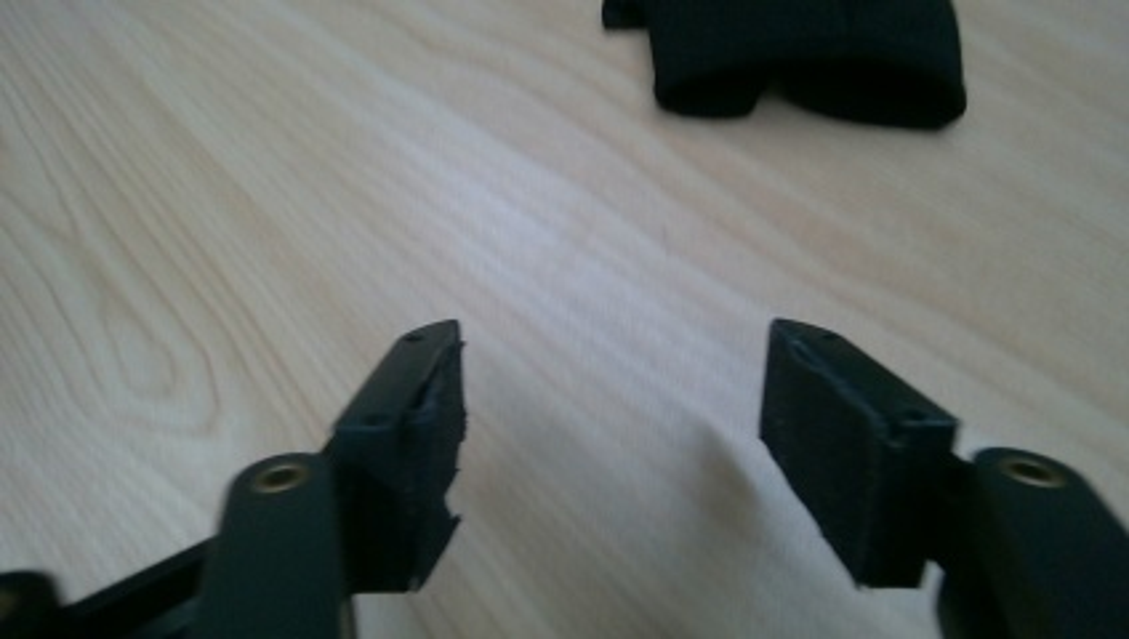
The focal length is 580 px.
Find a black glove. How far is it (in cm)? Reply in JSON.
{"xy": [813, 46], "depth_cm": 14.8}
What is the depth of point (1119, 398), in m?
0.124
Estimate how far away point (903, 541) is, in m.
0.068
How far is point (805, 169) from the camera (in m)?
0.155
